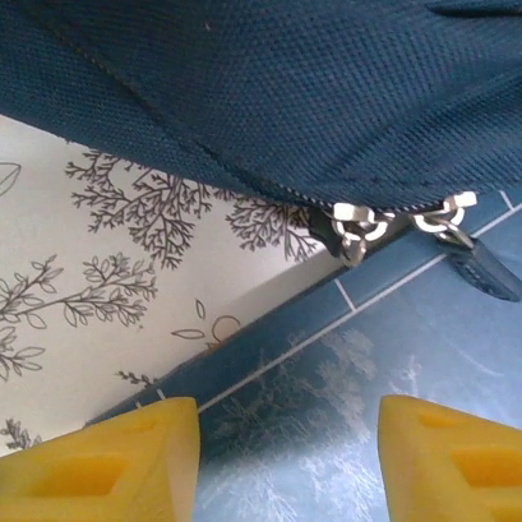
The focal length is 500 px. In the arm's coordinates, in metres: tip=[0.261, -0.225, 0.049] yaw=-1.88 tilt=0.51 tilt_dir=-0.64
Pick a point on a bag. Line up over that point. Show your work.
Bag: at (384, 73)
Where the gripper would land: (269, 384)
Gap right in the picture ≈ 0.008 m
Gap up in the picture ≈ 0.056 m
Picture right, in the arm's axes = (cos(yaw), sin(yaw)) = (cos(-1.88), sin(-1.88)) = (-0.304, -0.953)
Picture up, in the arm's axes = (-sin(yaw), cos(yaw)) = (0.953, -0.304)
Move = gap right × picture right + gap up × picture up = 0.008 × (-0.304, -0.953) + 0.056 × (0.953, -0.304) = (0.051, -0.025) m
Goal = tip + move = (0.261, -0.225) + (0.051, -0.025) = (0.312, -0.250) m
Length of the move = √(0.051² + (-0.025)²) = 0.057 m
Lined up already (within 0.02 m)? 0.057 ≥ 0.02, so no
